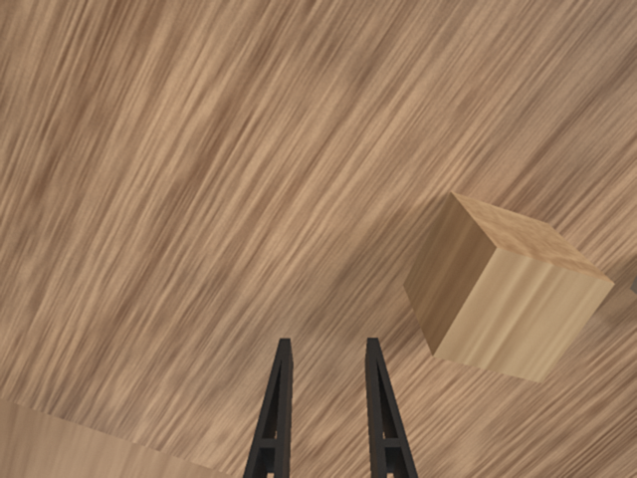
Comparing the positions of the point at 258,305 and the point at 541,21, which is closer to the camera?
the point at 541,21

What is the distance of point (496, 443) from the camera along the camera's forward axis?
224 millimetres

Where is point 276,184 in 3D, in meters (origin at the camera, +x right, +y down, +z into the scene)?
(-0.014, -0.017, 0.157)

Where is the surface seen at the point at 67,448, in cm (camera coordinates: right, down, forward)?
(-10.5, 8.8, 20.5)

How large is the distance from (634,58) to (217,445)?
0.686 ft

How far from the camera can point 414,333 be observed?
190mm

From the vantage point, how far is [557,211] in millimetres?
170

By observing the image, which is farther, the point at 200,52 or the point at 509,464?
the point at 509,464

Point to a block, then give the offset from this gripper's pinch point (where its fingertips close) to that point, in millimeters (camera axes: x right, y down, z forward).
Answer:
(501,290), offset (48, -14, 11)

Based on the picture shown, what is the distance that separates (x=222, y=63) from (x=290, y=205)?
48 mm

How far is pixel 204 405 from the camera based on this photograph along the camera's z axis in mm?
200

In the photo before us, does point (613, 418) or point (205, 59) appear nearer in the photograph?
point (205, 59)

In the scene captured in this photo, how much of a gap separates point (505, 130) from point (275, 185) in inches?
2.95

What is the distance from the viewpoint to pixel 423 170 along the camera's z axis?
0.159 meters

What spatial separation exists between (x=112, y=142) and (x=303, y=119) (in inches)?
2.26

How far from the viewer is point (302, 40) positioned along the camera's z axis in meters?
0.138

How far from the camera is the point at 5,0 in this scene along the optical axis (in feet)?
0.419

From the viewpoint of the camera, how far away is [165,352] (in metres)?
0.185
